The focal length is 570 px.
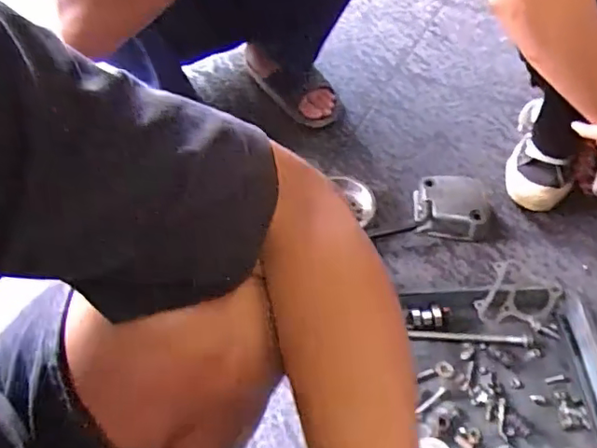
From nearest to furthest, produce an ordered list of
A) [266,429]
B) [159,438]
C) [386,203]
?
[159,438]
[266,429]
[386,203]

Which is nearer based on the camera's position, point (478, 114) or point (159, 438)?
point (159, 438)

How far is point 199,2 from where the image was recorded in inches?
41.27

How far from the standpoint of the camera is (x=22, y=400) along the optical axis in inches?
13.79

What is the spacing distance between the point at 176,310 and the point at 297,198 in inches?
3.54

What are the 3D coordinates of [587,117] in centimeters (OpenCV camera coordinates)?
(34.5, -12.8, 65.7)

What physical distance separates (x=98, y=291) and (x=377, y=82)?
96.1cm

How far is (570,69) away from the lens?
631mm

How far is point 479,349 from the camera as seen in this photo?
75.9 centimetres

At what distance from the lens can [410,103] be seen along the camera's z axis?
42.79 inches

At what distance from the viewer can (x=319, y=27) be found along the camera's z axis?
41.83 inches

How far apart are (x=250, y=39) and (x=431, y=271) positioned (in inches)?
22.70

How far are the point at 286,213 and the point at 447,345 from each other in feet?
1.732

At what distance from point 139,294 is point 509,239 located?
28.97 inches

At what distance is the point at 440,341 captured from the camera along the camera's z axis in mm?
774

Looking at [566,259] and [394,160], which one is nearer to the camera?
[566,259]

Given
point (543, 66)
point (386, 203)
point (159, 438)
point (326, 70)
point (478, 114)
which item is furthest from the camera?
point (326, 70)

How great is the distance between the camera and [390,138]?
3.447 ft

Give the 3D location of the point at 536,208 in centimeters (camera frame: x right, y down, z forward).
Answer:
(39.1, -2.5, 90.7)

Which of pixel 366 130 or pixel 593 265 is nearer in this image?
pixel 593 265

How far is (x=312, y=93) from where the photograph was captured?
106.5cm

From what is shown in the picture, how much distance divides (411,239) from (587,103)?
0.334 m

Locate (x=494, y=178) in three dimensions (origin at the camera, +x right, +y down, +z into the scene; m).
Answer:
(0.339, -0.078, 0.960)
